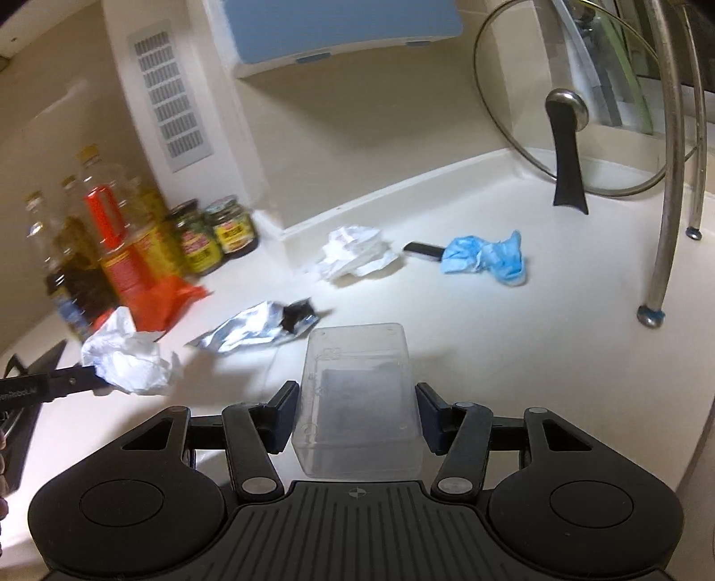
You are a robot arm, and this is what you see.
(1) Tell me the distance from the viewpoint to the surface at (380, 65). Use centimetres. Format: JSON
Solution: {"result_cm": 36.5}
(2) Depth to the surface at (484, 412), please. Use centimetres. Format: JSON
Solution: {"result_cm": 8.9}
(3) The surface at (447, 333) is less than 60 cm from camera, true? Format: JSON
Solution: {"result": true}
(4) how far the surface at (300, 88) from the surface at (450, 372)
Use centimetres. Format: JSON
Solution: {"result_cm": 35.9}
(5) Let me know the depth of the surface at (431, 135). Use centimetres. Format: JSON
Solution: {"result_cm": 44.8}
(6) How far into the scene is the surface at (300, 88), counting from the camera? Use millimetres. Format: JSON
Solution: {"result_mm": 341}
